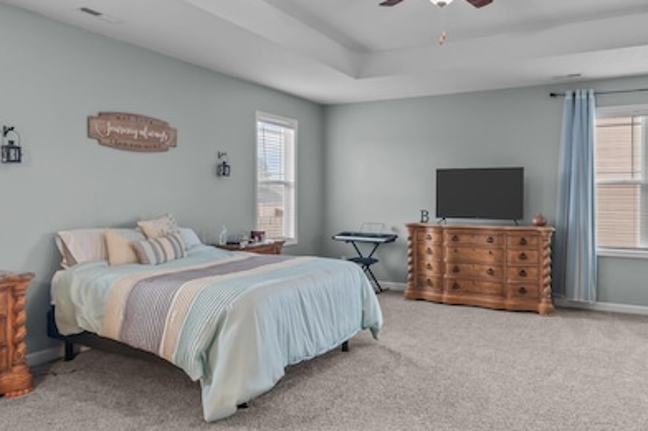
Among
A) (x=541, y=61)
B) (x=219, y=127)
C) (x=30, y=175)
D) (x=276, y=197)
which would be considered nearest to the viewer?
(x=30, y=175)

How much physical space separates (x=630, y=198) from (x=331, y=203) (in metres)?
3.73

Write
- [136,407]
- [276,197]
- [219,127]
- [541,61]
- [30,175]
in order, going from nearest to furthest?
[136,407], [30,175], [541,61], [219,127], [276,197]

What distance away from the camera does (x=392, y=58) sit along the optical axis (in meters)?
5.37

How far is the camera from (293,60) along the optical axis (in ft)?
15.8

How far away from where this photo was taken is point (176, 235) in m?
4.43

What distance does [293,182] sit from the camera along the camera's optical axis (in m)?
6.73

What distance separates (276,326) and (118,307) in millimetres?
1063

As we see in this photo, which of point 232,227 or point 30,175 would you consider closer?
point 30,175

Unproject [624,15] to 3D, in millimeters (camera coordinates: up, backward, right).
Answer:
(1704, -4121, 2557)

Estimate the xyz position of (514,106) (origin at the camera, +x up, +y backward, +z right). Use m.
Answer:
(1.28, -5.82, 2.24)

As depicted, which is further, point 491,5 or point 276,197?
point 276,197

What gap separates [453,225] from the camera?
5.85 metres

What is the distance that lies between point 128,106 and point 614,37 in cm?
425

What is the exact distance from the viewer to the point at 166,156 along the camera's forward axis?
196 inches

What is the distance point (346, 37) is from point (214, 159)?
185cm

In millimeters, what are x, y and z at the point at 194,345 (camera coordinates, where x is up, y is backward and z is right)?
(-725, -2997, -716)

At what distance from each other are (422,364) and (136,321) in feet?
6.48

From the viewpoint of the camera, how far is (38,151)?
3969mm

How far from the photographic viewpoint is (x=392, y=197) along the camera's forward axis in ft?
22.1

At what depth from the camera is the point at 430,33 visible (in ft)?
15.7

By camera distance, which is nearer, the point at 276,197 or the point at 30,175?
the point at 30,175

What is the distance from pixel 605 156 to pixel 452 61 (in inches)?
80.5
